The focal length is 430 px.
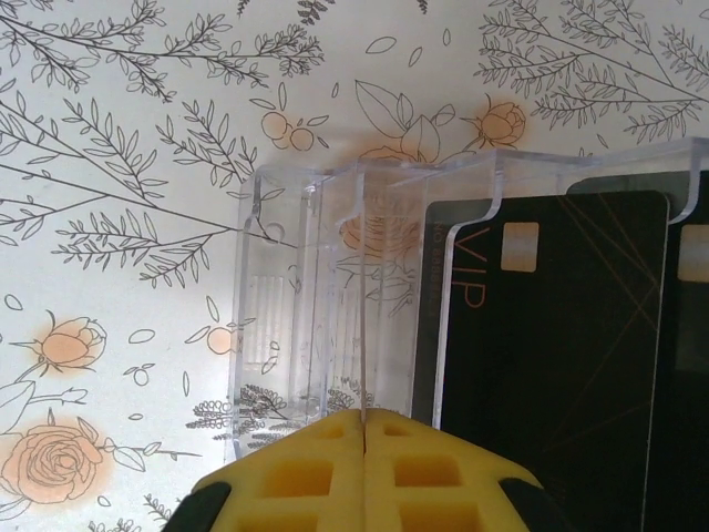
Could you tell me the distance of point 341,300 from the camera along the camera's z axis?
6.25 inches

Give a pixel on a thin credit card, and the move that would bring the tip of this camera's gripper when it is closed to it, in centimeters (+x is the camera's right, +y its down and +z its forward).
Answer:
[362, 299], offset (0.1, -2.3, 6.6)

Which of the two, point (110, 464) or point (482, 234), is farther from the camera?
point (110, 464)

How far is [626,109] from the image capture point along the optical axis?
0.18m

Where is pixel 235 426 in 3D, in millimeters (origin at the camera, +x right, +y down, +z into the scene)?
(-43, 57, 152)

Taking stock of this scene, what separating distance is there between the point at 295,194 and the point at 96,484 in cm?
11.9

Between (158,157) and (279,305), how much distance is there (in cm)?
6.4

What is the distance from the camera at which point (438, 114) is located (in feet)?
0.54

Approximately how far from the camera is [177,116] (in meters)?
0.14

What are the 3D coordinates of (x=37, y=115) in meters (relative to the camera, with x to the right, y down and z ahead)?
(-0.102, -0.048, 0.136)

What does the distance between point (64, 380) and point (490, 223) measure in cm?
14.1

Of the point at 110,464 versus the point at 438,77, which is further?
the point at 438,77

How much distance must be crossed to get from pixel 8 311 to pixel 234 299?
0.229 feet

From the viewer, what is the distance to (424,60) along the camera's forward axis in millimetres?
163

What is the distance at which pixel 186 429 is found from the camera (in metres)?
0.15

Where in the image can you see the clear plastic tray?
(277, 288)

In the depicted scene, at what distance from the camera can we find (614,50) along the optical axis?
18.1 cm

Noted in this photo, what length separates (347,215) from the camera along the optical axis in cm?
15.8

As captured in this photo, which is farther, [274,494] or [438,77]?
[438,77]
